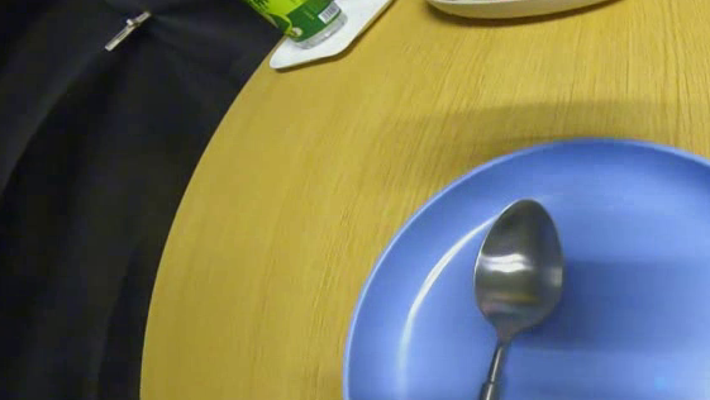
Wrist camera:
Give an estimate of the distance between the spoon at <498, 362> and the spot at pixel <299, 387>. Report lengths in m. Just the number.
0.120
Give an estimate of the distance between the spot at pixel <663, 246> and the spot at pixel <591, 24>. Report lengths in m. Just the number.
0.195
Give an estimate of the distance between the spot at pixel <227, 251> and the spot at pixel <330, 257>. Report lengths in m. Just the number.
0.117
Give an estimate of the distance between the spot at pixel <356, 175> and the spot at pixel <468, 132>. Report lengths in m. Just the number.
0.075
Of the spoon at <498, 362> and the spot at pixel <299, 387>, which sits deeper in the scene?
spot at pixel <299, 387>
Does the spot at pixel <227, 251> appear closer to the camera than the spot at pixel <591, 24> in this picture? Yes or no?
No.
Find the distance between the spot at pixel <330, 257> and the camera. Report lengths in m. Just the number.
0.240
